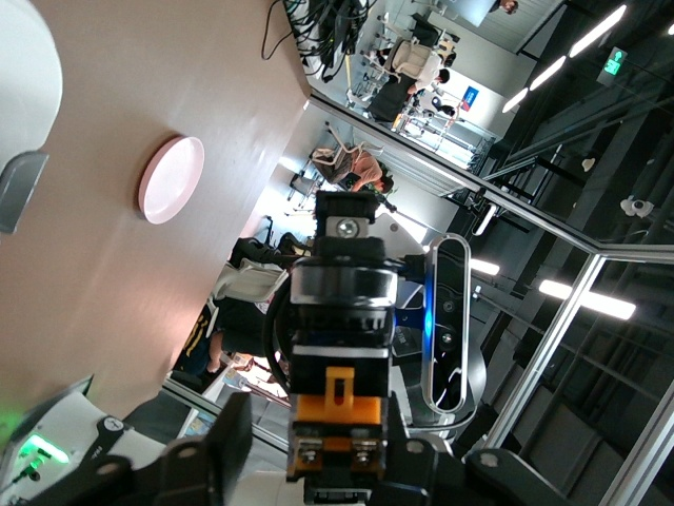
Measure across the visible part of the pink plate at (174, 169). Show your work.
Physical span ≈ 17.5 cm
Edge pixels: (151, 221), (188, 137)
Apparent span = √((188 − 151)² + (221 − 137)²) = 92 px
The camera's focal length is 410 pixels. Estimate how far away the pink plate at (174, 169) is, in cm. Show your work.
Depth = focal length × physical span / apparent span = 410 × 17.5 / 92 = 78.0 cm
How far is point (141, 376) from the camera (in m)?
1.206
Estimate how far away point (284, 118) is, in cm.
127.4
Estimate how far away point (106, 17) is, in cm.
47.1
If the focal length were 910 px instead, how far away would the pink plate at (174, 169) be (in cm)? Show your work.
Depth = focal length × physical span / apparent span = 910 × 17.5 / 92 = 173.1 cm
